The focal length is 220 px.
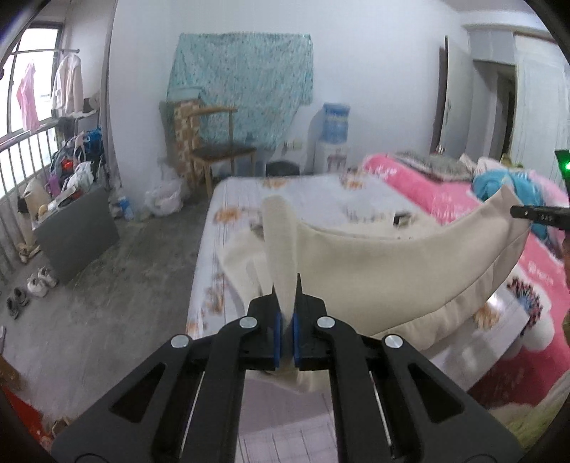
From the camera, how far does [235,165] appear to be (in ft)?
5.898

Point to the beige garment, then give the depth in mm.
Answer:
(374,271), 171 mm

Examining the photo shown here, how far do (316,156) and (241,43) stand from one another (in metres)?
1.357

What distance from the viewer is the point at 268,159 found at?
206.3 cm

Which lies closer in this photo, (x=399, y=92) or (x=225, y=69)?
(x=225, y=69)

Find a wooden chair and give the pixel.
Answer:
[214, 142]

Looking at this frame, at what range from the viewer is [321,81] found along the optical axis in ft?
5.703

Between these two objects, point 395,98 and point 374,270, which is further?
point 395,98

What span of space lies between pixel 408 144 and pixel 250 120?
1831 millimetres

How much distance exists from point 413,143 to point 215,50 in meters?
2.395

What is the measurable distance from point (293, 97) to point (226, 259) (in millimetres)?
1907

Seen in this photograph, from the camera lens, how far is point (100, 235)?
99.6cm

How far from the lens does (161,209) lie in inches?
54.41

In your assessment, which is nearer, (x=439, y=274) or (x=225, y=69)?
(x=439, y=274)

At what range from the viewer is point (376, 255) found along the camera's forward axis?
0.178 meters

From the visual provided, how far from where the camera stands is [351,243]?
0.591ft

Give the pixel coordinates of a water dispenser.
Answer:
(333, 139)

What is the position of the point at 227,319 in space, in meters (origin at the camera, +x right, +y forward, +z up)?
(-0.082, 0.278, -0.129)

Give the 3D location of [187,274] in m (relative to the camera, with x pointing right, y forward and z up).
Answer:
(-0.488, 0.990, -0.235)

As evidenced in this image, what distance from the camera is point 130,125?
1.265 m
